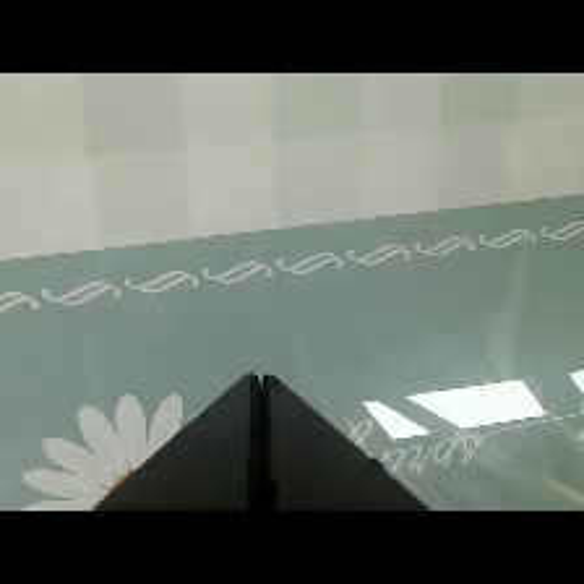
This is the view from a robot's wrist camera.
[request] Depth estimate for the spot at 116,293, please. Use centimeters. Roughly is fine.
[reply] approx. 28 centimeters
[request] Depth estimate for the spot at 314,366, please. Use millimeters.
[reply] approx. 319 millimeters
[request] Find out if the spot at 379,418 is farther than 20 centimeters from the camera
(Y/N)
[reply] Y
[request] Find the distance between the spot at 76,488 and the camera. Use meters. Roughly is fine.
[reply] approx. 0.31 meters
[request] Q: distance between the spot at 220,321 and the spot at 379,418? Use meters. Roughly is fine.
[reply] approx. 0.11 meters
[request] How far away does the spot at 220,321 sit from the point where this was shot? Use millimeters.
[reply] approx. 298 millimeters
